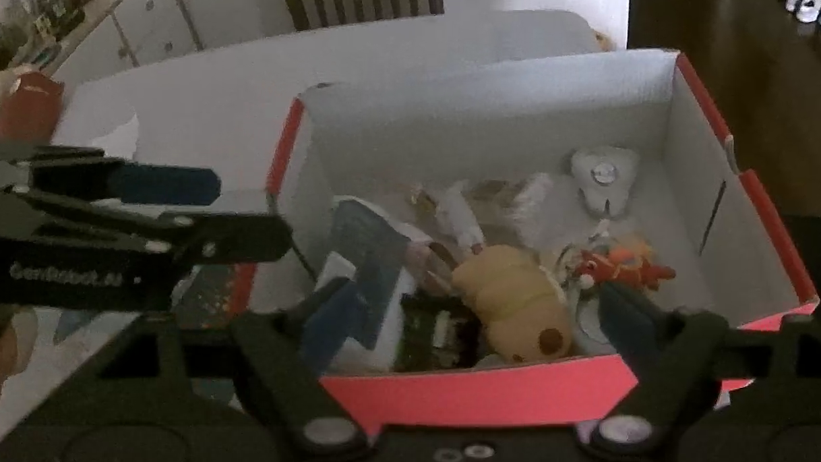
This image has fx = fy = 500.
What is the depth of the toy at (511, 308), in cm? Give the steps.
Real size ≈ 4.4 cm
Edge pixels: (484, 326), (555, 282)
Apparent size = √((555 − 484)² + (326 − 282)²) = 84 px
Depth = focal length × real size / apparent size = 500 × 4.4 / 84 = 26.2 cm
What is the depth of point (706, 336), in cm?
8.2
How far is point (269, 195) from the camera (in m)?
0.282
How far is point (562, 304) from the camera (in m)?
0.253
